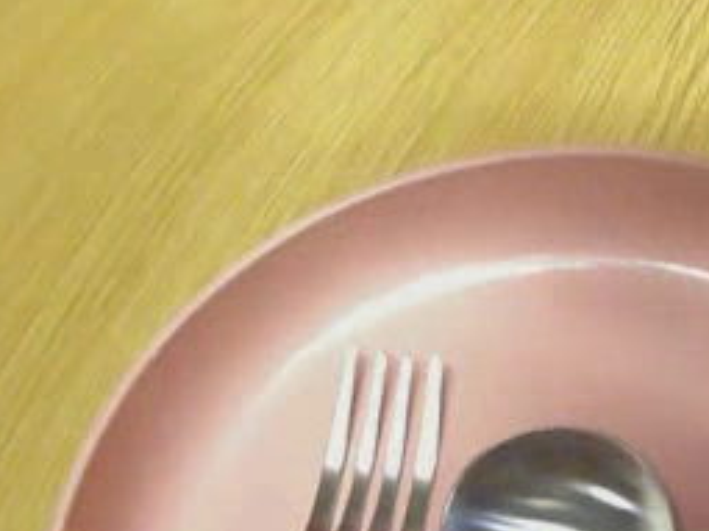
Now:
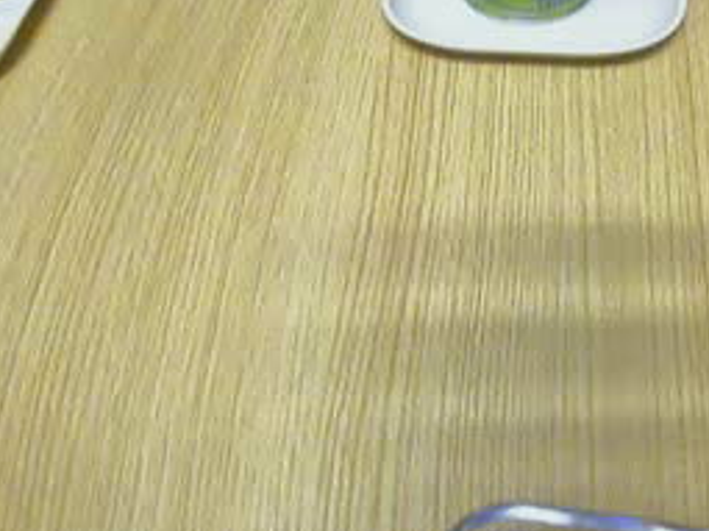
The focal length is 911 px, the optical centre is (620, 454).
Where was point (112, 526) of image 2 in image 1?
out of view
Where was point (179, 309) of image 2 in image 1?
out of view
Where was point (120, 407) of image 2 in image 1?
out of view
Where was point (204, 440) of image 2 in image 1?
out of view
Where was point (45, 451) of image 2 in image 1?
out of view
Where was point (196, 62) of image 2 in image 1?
out of view
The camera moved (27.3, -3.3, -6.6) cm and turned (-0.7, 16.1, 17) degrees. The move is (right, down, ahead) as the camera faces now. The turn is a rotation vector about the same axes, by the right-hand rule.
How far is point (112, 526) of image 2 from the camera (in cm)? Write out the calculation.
Same point in image 1: out of view, so can't triangulate
Depth by eye: about 27.7 cm
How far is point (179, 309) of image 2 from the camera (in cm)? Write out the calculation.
Same point in image 1: out of view, so can't triangulate
Depth by eye: about 30.7 cm
